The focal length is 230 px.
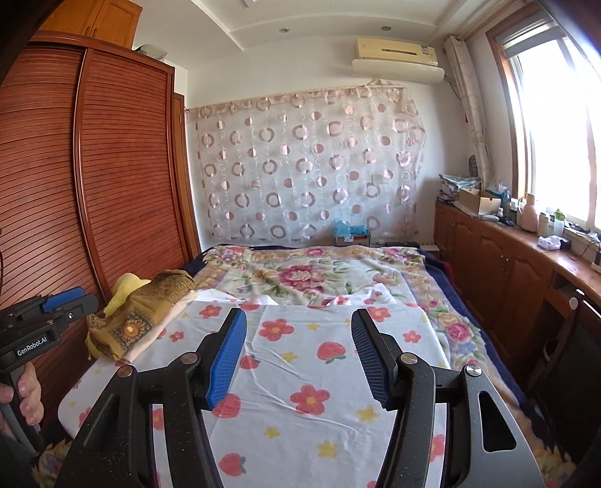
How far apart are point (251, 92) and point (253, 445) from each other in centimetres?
236.5

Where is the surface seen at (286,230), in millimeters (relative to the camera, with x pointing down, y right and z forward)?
(-241, -121, 2213)

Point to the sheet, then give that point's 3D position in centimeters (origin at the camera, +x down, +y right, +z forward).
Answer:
(308, 375), at (18.4, 1.4, 32.4)

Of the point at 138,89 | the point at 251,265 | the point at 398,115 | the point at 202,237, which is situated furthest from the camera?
the point at 202,237

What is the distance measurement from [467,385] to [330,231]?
215.0 centimetres

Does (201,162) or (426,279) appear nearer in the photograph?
(426,279)

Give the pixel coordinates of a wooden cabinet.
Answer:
(500, 270)

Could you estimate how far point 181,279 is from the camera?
21.06 inches

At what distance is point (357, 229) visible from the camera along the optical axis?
2.035m

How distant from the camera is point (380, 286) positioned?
3.427 ft

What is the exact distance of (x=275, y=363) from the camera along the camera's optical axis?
354mm

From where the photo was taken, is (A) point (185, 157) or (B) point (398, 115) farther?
(A) point (185, 157)

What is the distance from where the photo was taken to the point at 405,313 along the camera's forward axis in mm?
437

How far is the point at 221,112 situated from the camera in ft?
5.994

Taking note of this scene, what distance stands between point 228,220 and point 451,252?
6.873 ft

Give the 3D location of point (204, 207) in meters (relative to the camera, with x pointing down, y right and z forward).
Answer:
(-0.489, -0.966, 2.192)

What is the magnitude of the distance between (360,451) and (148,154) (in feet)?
4.521

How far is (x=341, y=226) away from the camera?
208.4 centimetres

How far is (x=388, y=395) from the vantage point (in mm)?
63
